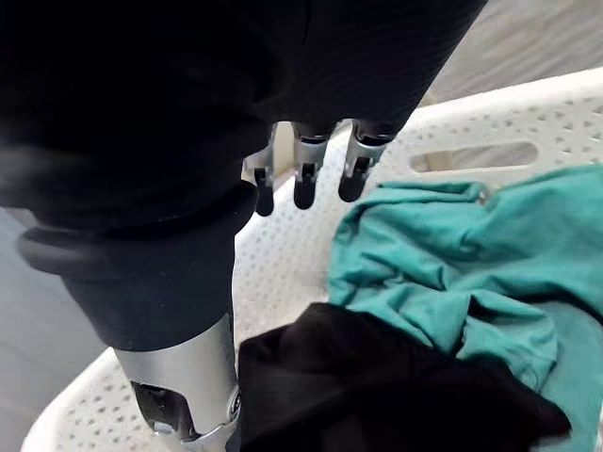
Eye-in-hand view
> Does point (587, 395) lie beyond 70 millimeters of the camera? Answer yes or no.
Yes.
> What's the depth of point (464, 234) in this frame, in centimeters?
21.0
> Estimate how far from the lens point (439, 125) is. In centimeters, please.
23.9
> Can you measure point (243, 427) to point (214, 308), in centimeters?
12.3
